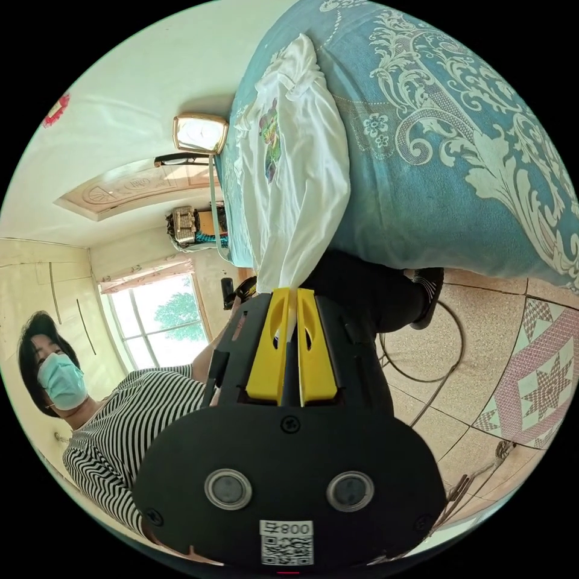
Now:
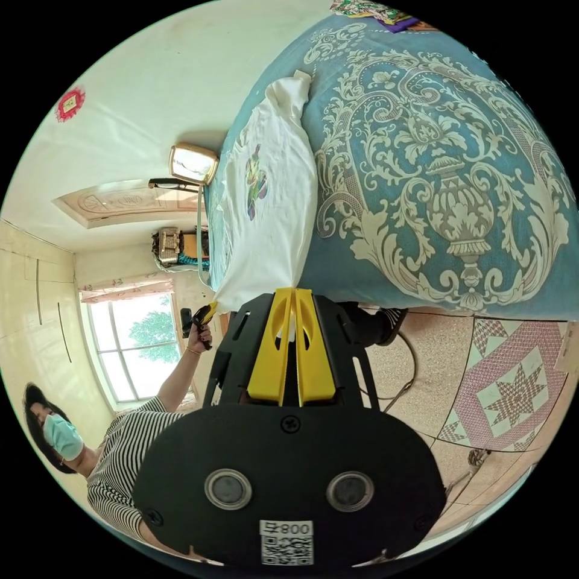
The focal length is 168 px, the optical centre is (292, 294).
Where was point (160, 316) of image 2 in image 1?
[184, 297]
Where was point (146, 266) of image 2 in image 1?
[164, 249]
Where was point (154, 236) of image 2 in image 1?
[167, 218]
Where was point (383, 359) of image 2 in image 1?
[427, 338]
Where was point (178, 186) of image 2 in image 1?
[187, 161]
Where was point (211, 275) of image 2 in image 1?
[231, 249]
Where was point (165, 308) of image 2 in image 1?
[188, 289]
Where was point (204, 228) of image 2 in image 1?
[219, 203]
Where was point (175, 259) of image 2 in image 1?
[192, 238]
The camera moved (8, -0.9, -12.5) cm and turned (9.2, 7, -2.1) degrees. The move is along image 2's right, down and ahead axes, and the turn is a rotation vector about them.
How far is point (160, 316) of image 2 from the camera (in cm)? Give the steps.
Same point in image 1: (184, 297)
Lens distortion: too large to triangulate
Depth by eye ≈ 305.3 cm
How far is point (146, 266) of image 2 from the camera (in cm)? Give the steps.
Same point in image 1: (164, 249)
Lens distortion: too large to triangulate
Depth by eye ≈ 272.1 cm
